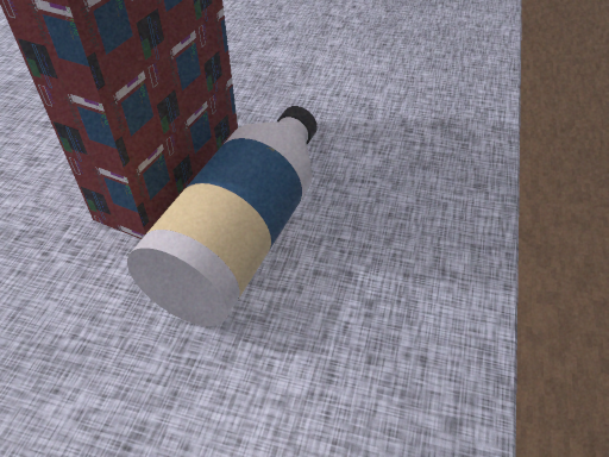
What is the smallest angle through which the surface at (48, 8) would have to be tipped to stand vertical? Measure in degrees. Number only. 0
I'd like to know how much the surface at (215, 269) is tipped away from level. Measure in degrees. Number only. 49
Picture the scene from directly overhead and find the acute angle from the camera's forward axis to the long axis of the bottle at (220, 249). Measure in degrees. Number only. 24
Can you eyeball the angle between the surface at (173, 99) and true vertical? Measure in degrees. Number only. 0
